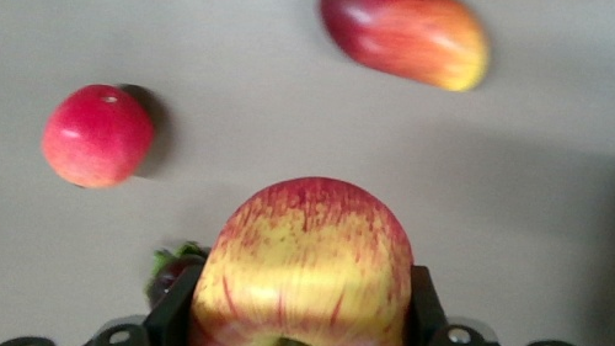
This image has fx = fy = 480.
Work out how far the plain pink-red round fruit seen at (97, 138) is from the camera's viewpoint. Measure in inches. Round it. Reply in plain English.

Roughly 14 inches from the viewpoint.

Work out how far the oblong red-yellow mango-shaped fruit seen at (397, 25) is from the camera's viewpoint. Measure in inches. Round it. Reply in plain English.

Roughly 12 inches from the viewpoint.

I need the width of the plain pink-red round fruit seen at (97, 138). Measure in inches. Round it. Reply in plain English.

Best guess: 3 inches.

